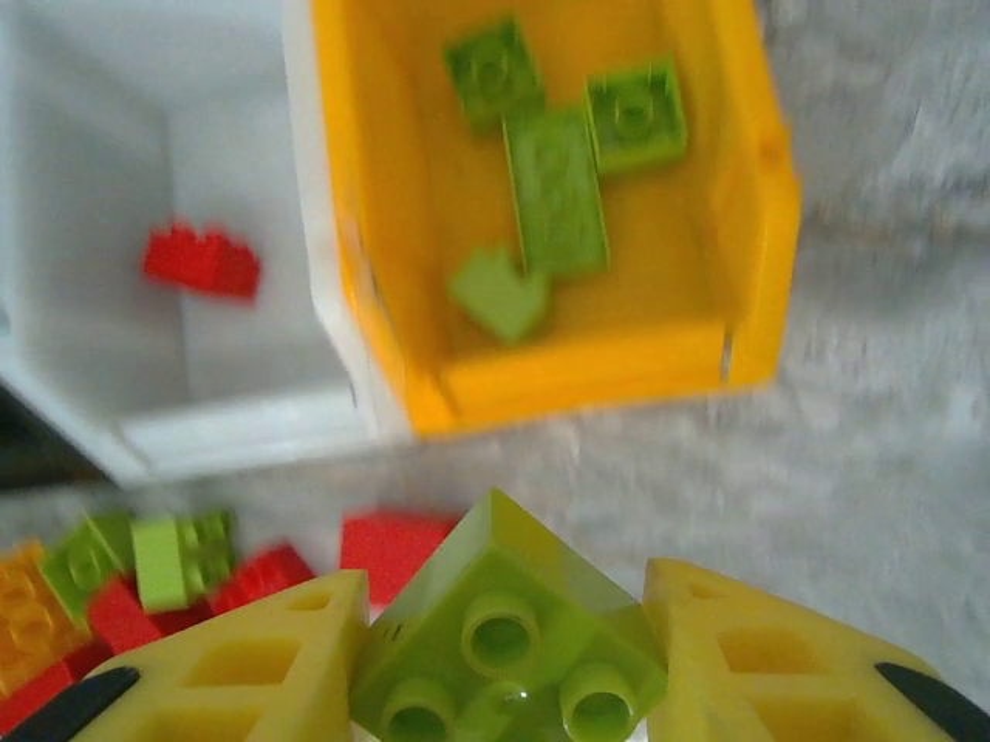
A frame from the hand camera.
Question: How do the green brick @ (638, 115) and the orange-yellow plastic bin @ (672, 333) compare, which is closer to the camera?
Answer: the orange-yellow plastic bin

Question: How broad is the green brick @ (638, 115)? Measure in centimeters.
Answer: 3.1 centimeters

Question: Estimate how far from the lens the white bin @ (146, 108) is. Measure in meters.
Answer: 0.265 meters

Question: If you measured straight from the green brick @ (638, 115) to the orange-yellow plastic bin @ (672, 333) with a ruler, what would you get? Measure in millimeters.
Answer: 85 millimeters

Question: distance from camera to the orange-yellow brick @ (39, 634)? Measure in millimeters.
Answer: 238 millimeters

